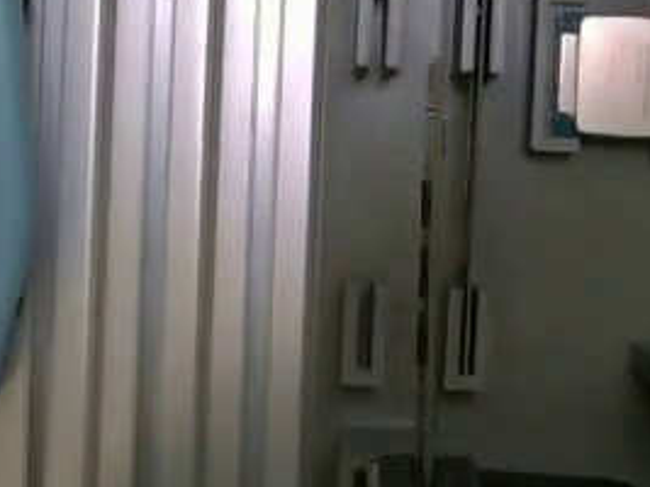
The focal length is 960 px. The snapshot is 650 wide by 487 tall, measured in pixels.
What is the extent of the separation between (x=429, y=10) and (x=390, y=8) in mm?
28

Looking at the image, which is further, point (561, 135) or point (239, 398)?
point (239, 398)

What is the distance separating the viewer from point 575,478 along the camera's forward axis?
331 mm

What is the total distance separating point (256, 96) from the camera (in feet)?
1.172

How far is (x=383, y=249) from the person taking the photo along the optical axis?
35.2 cm

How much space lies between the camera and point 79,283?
35.9 cm

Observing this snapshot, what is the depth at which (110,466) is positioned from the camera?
365 millimetres

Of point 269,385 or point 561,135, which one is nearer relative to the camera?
point 561,135

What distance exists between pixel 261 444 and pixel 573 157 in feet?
0.518

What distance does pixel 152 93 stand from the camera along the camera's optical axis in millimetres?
357

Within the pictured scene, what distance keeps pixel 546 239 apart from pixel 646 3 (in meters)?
0.094

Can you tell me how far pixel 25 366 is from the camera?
1.186 feet

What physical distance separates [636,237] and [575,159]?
0.121 ft

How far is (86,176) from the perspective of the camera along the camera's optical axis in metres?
0.356

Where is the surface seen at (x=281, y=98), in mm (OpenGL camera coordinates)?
(-16, 54, -356)

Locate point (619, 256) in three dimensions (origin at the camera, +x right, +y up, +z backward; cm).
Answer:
(10.9, -0.5, -35.2)

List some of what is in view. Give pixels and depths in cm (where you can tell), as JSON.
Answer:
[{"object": "ram", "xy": [429, 256]}, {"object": "grey tray", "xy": [595, 290], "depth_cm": 35.3}]
